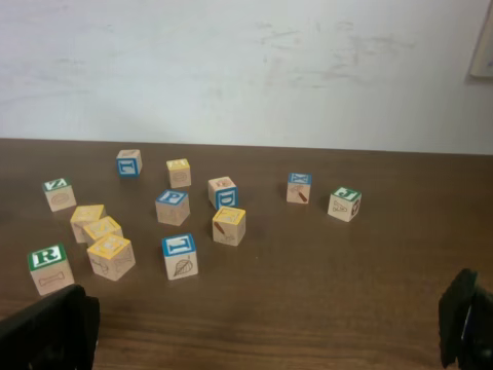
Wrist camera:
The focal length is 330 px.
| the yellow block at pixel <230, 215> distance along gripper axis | 10.0 inches |
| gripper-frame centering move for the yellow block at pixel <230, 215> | 1.0 inches to the left, 4.6 inches down |
